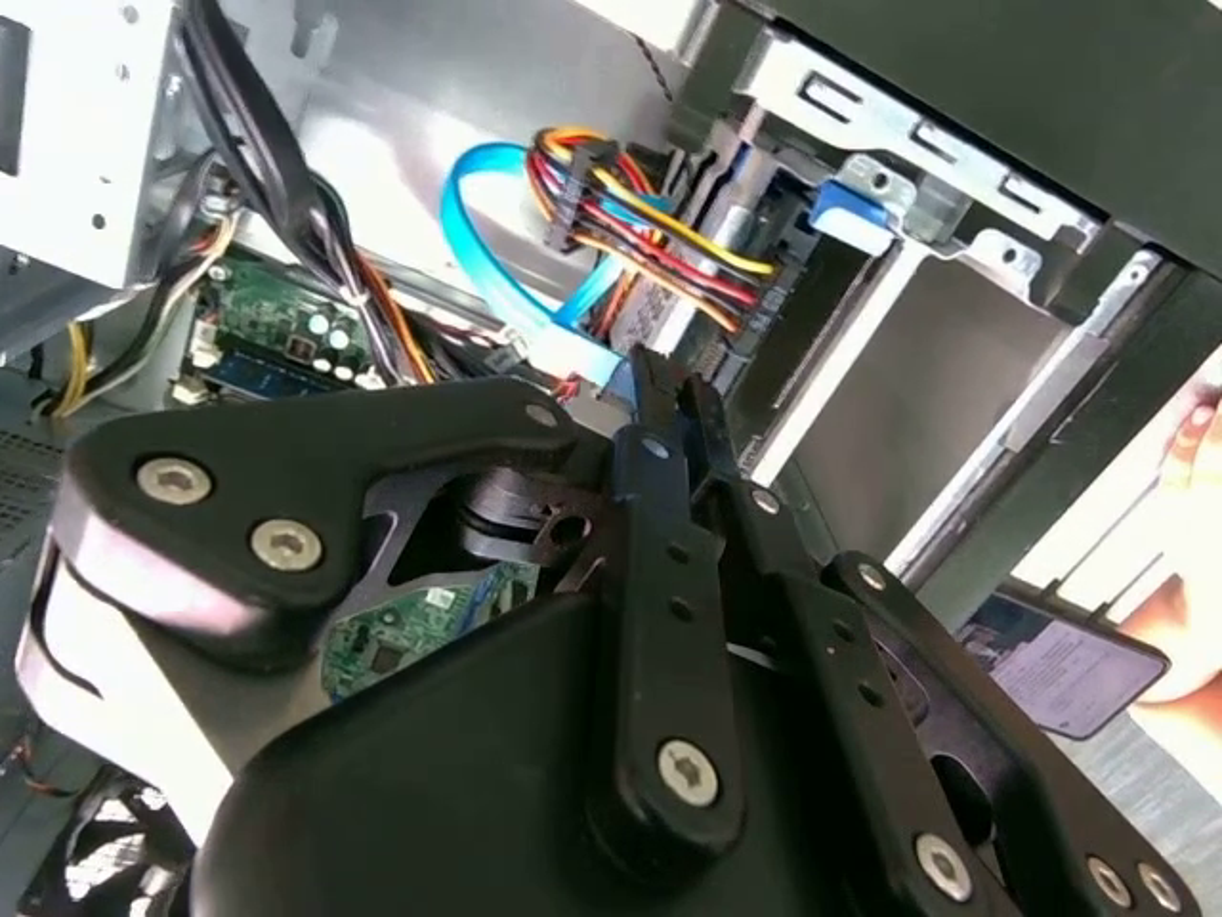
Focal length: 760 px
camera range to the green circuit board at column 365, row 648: 41.1 cm.
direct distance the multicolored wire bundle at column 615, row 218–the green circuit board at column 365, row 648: 32.0 cm.
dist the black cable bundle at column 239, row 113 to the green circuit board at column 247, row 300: 15.1 cm.
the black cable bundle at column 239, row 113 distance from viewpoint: 17.7 cm.
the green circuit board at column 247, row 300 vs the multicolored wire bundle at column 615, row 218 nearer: The multicolored wire bundle.
